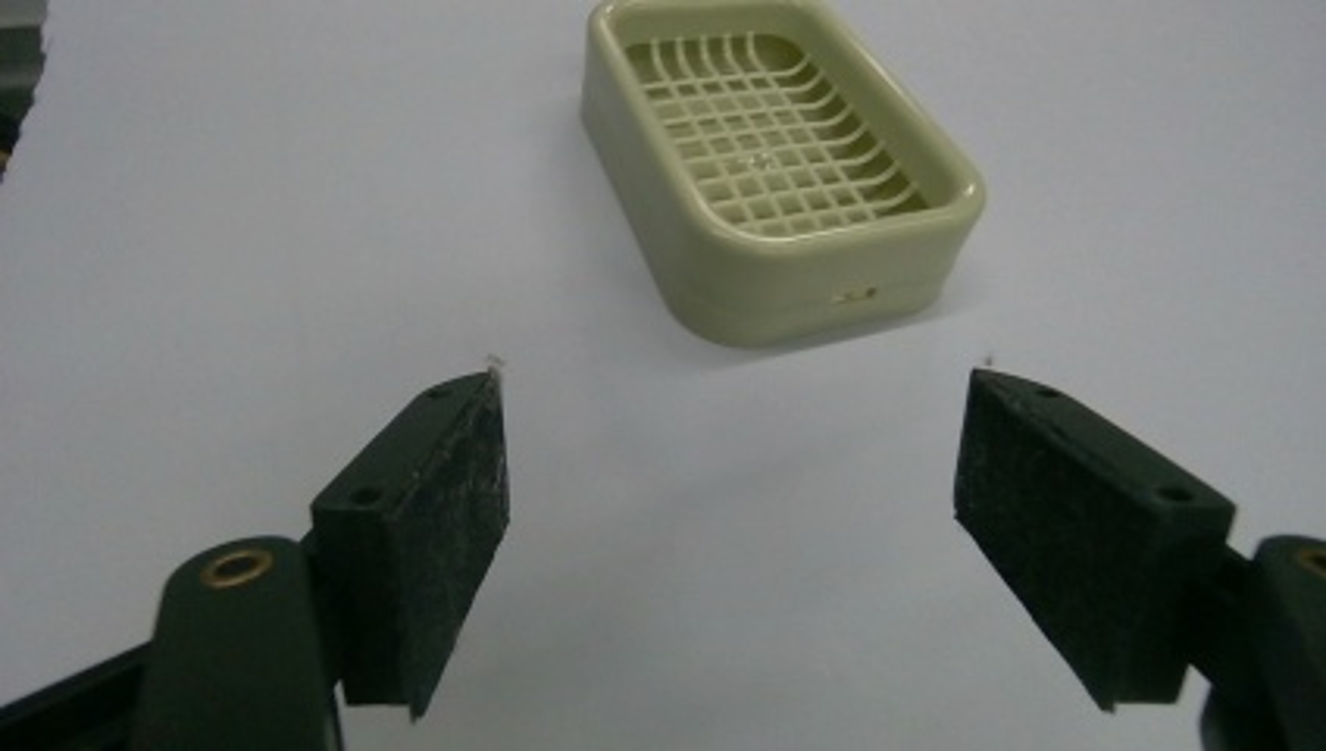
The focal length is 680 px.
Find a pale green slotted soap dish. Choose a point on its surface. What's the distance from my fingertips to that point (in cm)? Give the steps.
Where the fingertips would meet: pixel (721, 420), depth ≈ 11.4 cm
Pale green slotted soap dish: pixel (799, 186), depth ≈ 20.3 cm
Ahead = object depth − fingertip depth = 20.3 − 11.4 = 8.9 cm
Right of the fingertips ≈ 3.1 cm
Down from the fingertips ≈ -6.4 cm
Total distance = √(ahead² + right² + down²) = √(8.9² + 3.1² + (-6.4)²) = 11.4 cm
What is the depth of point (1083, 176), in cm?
24.1
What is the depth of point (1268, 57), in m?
0.314
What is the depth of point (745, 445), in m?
0.160
